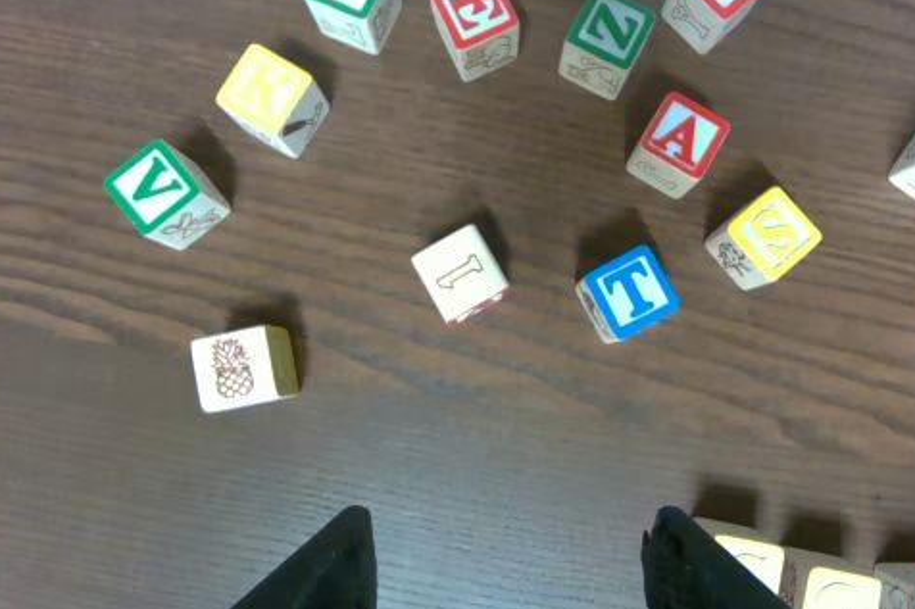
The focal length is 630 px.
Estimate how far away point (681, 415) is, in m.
0.280
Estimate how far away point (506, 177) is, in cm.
28.7
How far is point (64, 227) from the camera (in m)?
0.281
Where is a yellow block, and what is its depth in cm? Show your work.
Pixel: (264, 89)
Edge pixels: (244, 120), (282, 60)
Apparent span = √((282 - 244)² + (120 - 60)²) = 71 px
Real span ≈ 3.0 cm
Depth = focal length × real span / apparent span = 630 × 3.0 / 71 = 26.6 cm
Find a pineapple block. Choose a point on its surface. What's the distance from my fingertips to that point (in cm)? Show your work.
Where the fingertips would meet: pixel (499, 544), depth ≈ 9.5 cm
Pineapple block: pixel (243, 358), depth ≈ 24.7 cm
Ahead = object depth - fingertip depth = 24.7 - 9.5 = 15.2 cm
Right of the fingertips ≈ -10.3 cm
Down from the fingertips ≈ -2.0 cm
Distance = √(ahead² + right² + down²) = √(15.2² + (-10.3)² + (-2.0)²) = 18.5 cm
